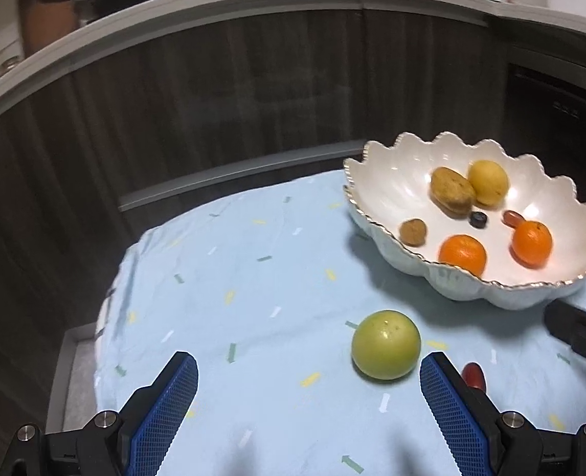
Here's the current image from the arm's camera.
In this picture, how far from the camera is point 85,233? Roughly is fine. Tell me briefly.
In this image, the depth of point 85,233 is roughly 64 centimetres.
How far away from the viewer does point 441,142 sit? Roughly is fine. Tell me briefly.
In camera coordinates, point 441,142 has a depth of 37 centimetres.
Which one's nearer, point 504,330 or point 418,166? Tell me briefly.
Between point 504,330 and point 418,166, the one more in the foreground is point 504,330.
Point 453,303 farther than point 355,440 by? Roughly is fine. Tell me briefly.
The depth of point 453,303 exceeds that of point 355,440 by 8 centimetres.
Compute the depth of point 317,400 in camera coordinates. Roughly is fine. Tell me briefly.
From the viewpoint of this photo, point 317,400 is 19 centimetres away.
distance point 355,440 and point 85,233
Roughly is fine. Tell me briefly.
The actual distance between point 355,440 and point 85,233 is close to 73 centimetres.
